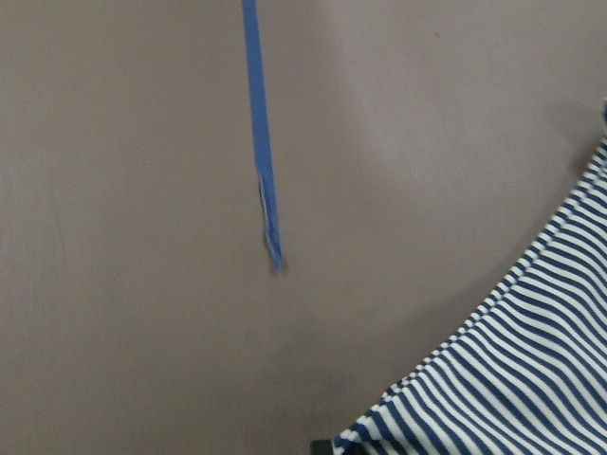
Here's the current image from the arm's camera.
[request] Looking at this photo, what's the depth of the spot at pixel (x=91, y=121)?
[reply] roughly 11.1 inches
[request] Could you check if the spot at pixel (x=345, y=239) is closer to the camera than 14 inches? Yes or no?
[reply] yes
[request] Need the farther of the spot at pixel (x=351, y=209) and the spot at pixel (x=350, y=416) from the camera.
[reply] the spot at pixel (x=351, y=209)
[request] Determine the distance from the spot at pixel (x=91, y=121) to the spot at pixel (x=391, y=249).
[reply] roughly 8.0 inches
